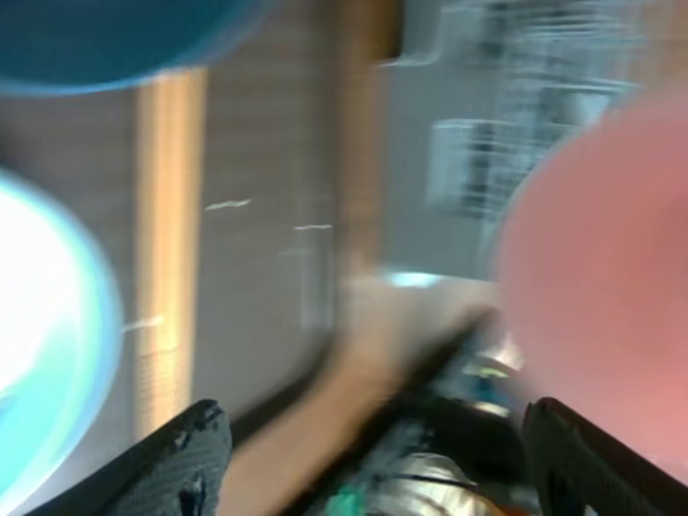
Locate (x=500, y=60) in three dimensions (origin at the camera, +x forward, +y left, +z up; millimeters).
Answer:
(279, -96, 121)

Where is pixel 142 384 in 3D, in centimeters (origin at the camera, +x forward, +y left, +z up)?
(23.2, 9.8, -6.2)

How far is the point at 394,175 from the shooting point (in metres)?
0.345

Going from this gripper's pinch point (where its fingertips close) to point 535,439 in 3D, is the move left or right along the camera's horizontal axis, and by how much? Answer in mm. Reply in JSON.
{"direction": "right", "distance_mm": 31}

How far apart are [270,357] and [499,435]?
0.243 m

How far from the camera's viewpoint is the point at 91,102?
184 millimetres

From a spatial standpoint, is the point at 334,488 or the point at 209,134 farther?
the point at 334,488

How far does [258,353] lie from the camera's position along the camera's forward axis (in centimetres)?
29.0

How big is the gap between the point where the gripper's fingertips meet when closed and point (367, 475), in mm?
366

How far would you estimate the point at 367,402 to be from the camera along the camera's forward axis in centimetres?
41.0

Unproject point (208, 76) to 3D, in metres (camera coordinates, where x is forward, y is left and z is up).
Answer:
(0.220, 0.063, 0.084)

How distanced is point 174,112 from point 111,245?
0.210 ft

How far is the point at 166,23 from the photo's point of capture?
15.9 cm

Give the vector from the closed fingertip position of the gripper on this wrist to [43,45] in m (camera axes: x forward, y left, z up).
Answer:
(0.041, 0.090, 0.094)

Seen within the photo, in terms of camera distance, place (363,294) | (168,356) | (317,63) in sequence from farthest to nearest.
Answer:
(363,294) → (317,63) → (168,356)

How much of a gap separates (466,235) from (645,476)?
0.274m

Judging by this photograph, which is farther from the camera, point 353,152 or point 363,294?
point 363,294

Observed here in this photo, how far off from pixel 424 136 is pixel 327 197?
0.082 meters

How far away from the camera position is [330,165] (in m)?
0.299

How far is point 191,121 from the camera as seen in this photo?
0.711ft

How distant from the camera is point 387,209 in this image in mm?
357

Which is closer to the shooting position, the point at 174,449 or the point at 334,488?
the point at 174,449

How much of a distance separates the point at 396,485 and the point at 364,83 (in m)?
0.383

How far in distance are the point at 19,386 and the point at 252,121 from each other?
15.4 cm

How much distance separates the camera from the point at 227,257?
25.4cm

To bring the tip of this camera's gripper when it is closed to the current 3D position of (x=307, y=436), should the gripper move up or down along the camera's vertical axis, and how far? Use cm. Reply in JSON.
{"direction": "down", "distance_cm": 10.0}

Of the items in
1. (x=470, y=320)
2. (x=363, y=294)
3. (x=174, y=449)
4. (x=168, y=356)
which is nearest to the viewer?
(x=174, y=449)
